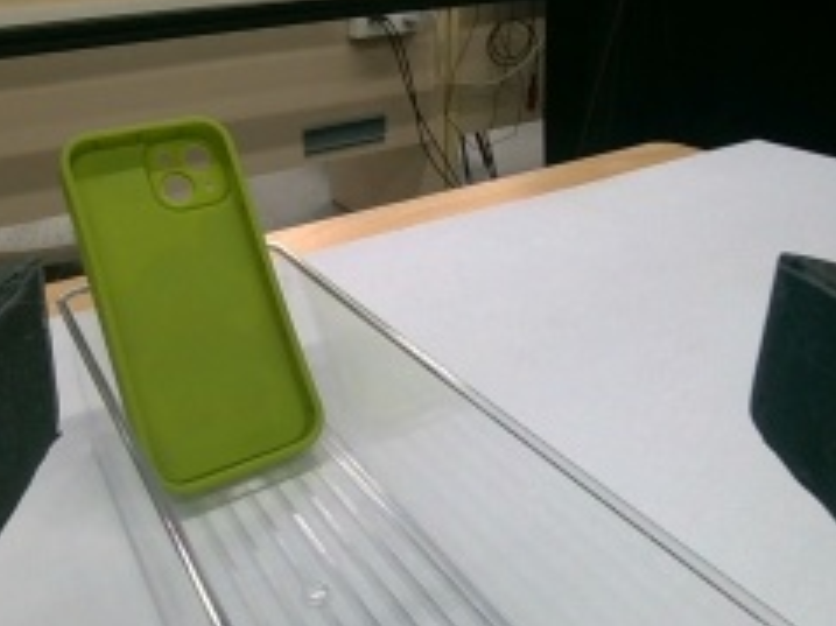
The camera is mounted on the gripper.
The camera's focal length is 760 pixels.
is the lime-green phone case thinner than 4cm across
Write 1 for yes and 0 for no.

0

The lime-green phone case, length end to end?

approx. 15.3cm

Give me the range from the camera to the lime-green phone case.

approx. 30.9cm

